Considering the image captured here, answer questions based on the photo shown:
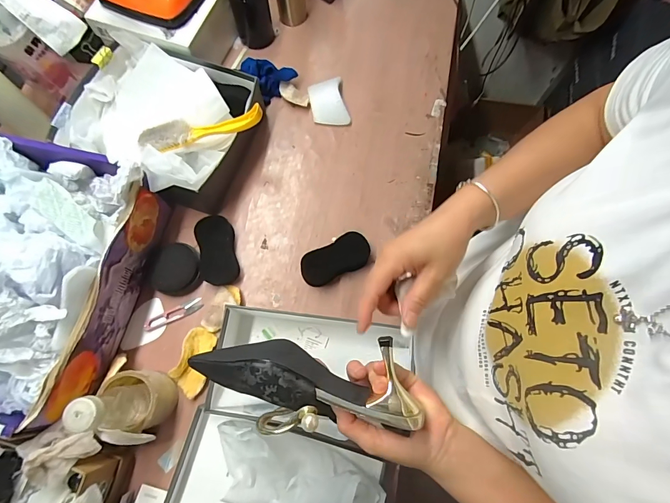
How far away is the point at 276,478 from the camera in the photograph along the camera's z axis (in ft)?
1.706

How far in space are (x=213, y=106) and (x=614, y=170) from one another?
0.669 m

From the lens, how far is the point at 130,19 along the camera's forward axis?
0.693 metres

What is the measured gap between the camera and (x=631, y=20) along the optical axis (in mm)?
827

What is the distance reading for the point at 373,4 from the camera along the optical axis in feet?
2.970

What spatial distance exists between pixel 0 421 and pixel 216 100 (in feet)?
1.927

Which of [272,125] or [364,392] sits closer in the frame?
[364,392]

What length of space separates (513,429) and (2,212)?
722 millimetres

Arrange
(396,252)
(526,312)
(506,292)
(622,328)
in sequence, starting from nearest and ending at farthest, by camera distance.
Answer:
1. (622,328)
2. (526,312)
3. (506,292)
4. (396,252)

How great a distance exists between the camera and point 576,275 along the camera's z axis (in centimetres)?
23.3

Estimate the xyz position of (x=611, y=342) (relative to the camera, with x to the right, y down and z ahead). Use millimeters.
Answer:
(165, 54, 214)

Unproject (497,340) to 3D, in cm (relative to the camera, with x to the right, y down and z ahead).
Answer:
(13.8, 7.5, 30.4)

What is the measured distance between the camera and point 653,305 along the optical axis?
7.75 inches

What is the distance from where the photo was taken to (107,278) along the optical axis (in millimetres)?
542

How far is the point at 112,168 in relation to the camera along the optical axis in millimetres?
575

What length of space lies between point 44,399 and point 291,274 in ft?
1.271

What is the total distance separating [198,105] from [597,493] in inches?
31.29

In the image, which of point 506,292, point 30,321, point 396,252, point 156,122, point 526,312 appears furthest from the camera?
point 156,122

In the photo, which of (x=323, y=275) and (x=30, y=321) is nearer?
(x=30, y=321)

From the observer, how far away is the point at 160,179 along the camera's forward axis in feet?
1.876

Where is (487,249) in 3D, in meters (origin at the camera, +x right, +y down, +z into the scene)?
(0.188, -0.002, 0.442)

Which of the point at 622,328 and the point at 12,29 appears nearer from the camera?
the point at 622,328

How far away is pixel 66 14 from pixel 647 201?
86.1 centimetres
